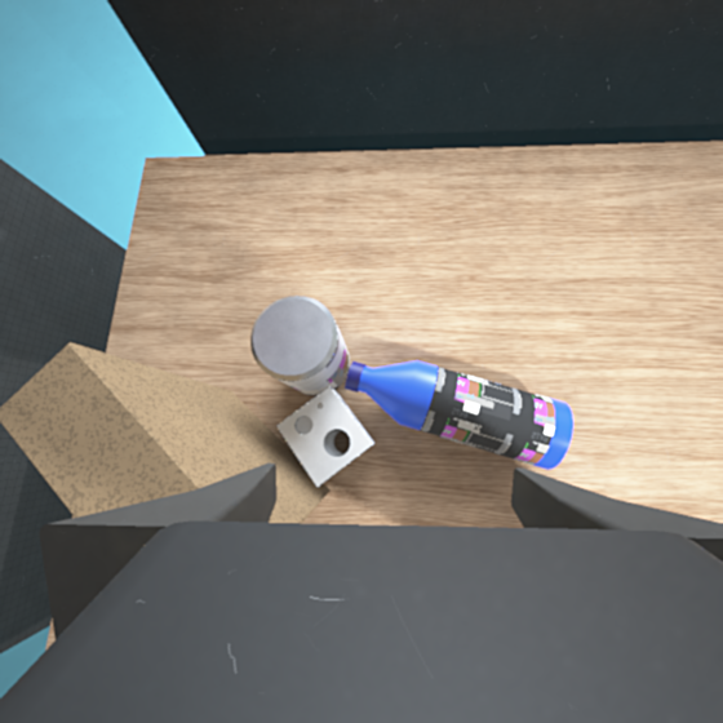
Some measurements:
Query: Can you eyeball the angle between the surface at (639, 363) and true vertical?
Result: About 90 degrees
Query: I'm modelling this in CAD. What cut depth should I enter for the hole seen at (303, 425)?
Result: About 6 millimeters
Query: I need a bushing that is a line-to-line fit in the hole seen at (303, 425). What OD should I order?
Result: About 17 millimeters
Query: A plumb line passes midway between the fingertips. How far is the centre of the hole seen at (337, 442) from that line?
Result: About 46 millimeters
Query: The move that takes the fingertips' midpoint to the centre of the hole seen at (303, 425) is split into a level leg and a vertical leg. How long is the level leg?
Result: About 80 millimeters
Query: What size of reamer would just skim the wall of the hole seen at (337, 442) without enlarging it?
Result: About 25 millimeters
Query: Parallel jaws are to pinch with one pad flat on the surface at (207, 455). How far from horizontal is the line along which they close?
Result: About 0 degrees
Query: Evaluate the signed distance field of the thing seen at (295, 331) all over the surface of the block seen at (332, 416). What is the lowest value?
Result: About 6 millimeters
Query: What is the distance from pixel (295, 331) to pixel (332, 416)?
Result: About 85 millimeters
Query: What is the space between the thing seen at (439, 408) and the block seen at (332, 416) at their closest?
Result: About 10 millimeters
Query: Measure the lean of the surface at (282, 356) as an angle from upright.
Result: About 90 degrees
